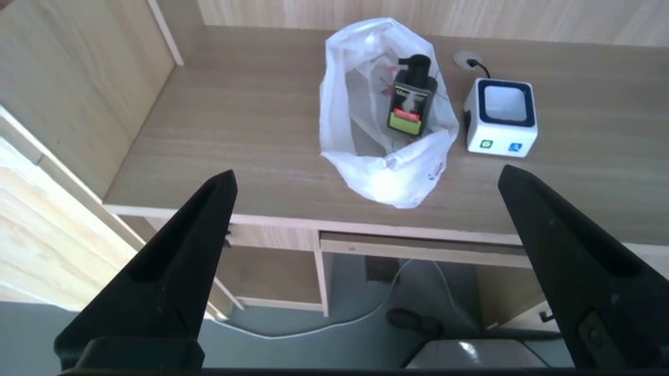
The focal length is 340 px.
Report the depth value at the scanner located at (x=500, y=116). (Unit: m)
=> It's 0.523 m away.
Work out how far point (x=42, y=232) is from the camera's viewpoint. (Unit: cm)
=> Looks like 56.5 cm.
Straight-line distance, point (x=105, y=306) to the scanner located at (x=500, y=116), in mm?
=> I get 557 mm.
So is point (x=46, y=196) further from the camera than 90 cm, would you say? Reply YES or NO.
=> NO
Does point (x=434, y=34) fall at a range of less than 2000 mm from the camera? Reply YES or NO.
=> YES
